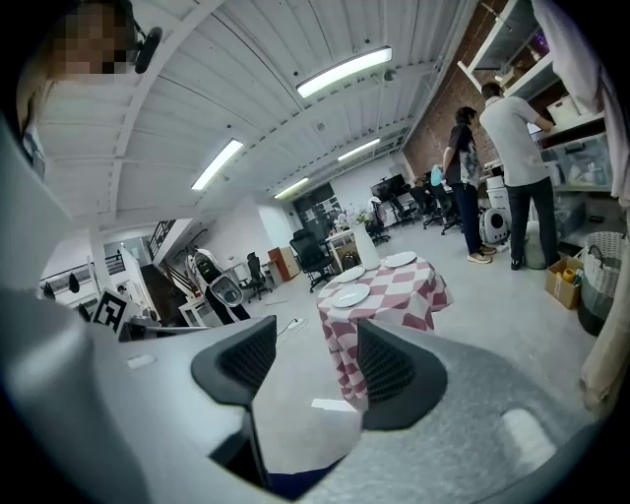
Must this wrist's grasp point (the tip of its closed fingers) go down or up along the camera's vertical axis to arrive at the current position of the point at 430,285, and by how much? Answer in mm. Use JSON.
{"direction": "down", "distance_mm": 76}

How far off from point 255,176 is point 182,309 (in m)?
3.278

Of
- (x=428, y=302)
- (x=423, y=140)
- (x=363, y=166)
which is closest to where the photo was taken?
(x=428, y=302)

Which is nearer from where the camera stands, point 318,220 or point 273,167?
point 273,167

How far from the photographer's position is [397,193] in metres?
4.554

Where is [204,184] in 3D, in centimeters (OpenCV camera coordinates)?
(-185.6, -104.7, 205.0)

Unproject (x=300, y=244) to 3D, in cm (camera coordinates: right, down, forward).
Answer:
(-27.9, -5.0, 280.7)

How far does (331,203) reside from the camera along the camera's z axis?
4.933 meters

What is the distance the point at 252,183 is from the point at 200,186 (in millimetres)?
1840

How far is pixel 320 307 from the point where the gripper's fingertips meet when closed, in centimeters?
49.6

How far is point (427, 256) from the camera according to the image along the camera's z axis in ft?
6.154

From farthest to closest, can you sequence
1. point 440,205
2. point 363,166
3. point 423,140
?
point 363,166 > point 423,140 > point 440,205

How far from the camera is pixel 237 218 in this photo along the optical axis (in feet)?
14.208

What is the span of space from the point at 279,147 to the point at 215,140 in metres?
1.325

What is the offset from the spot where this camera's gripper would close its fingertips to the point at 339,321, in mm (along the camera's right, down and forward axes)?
(85, 192, 354)

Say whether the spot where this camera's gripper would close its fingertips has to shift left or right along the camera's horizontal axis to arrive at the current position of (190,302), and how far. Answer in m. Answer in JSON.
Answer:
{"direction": "left", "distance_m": 1.930}

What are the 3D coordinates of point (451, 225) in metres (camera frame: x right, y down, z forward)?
(2.545, -0.400, 2.217)

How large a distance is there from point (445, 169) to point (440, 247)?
125.6cm

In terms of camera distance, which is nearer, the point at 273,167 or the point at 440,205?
the point at 440,205

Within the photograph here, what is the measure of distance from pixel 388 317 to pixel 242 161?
3.240m

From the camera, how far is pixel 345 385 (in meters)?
0.581

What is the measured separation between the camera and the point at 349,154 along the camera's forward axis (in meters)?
3.484

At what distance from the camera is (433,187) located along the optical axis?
2.105 meters

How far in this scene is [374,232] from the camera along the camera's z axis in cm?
383.5

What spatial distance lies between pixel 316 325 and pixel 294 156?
3619mm

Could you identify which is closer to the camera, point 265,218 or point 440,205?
point 440,205

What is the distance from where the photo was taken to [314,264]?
2621 millimetres
